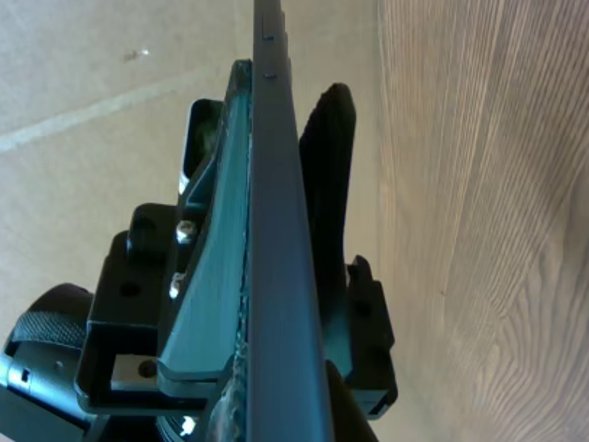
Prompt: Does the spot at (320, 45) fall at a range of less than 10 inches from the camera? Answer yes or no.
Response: no

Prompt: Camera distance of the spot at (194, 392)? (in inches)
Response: 5.1 inches

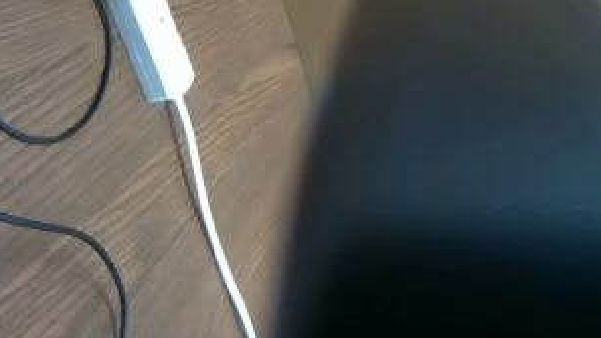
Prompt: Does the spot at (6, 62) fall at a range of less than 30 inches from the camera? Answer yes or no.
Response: yes

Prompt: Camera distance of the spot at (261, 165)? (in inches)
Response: 33.2 inches

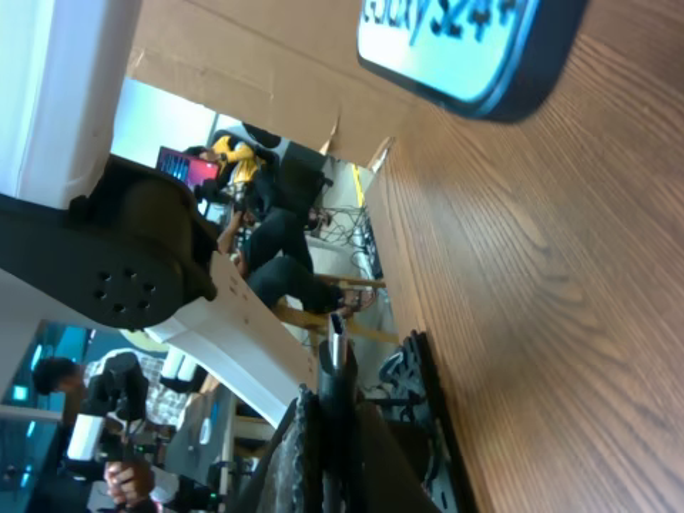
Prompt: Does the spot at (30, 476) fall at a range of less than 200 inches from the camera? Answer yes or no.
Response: yes

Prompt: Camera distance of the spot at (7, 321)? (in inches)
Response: 172.0 inches

